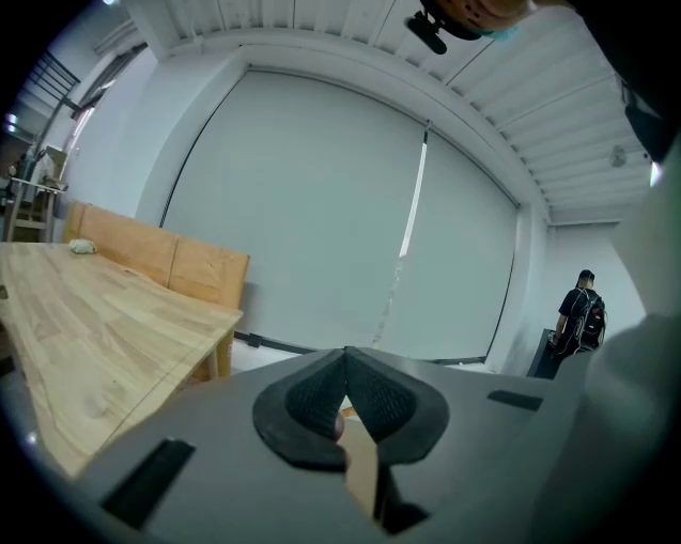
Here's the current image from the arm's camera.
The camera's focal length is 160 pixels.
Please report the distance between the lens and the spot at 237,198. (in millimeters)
856 mm

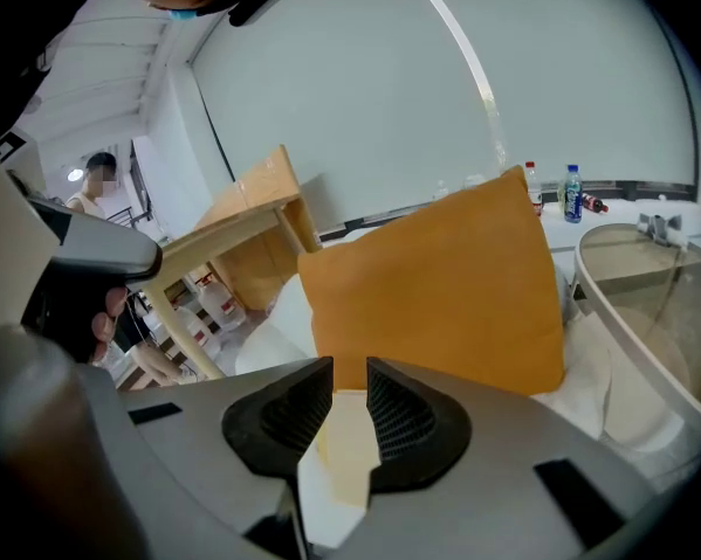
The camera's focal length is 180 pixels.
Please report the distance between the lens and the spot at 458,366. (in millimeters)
234 mm

